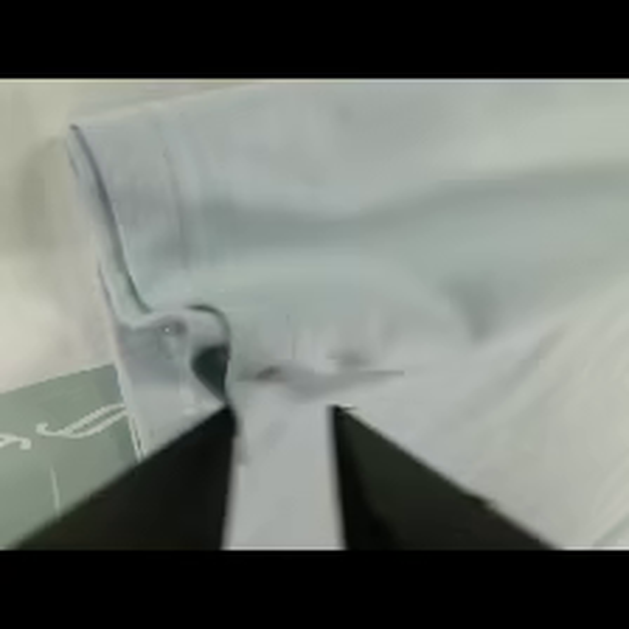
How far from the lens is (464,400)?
0.275 metres

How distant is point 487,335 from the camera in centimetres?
26.1

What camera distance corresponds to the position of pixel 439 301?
24.0cm

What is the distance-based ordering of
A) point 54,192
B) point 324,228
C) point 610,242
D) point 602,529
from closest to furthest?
point 54,192 → point 324,228 → point 610,242 → point 602,529

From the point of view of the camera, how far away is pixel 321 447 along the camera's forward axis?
25.3cm

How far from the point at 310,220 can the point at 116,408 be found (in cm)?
8.2

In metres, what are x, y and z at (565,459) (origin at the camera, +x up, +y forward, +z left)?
(-0.067, 0.338, -0.137)

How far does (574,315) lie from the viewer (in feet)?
0.916

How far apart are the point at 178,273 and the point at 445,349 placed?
11.3cm

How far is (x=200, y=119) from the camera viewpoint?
6.68 inches

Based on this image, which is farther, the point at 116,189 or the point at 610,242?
the point at 610,242

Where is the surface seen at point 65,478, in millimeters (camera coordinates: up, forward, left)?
(-48, 210, 71)

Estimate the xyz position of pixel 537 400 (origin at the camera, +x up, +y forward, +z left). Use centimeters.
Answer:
(-3.3, 29.8, -10.8)

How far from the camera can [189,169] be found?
0.575ft

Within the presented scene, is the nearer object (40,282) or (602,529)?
(40,282)

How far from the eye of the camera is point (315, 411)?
0.792 ft

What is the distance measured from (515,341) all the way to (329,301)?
0.094m

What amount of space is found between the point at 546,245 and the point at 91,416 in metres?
0.171

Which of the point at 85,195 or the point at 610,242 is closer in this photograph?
the point at 85,195

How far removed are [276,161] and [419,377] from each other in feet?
0.360

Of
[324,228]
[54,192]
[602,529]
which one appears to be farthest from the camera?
[602,529]

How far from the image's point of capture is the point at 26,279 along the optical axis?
0.562 feet

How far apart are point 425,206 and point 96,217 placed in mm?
103
